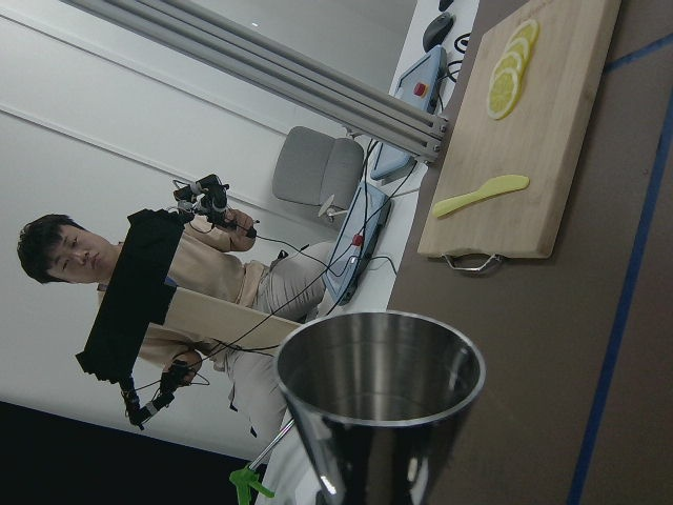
Estimate the camera's range to the spot at (523,119).
Answer: Maybe 52.9 cm.
Measured from the camera, is the spot at (146,120) farther than the spot at (584,43)? True or false?
Answer: true
Under 76 cm from the camera, the spot at (380,237)? True or false?
Answer: false
i need the depth for the spot at (448,91)
Answer: Maybe 105.5 cm.
The spot at (277,428) and the spot at (448,91): distance?
Answer: Around 102.1 cm, point to point.
What's the distance from my viewpoint to the spot at (277,428)?
Answer: I'd estimate 142.0 cm.
Range to the spot at (251,477)?
Answer: Roughly 119.7 cm.
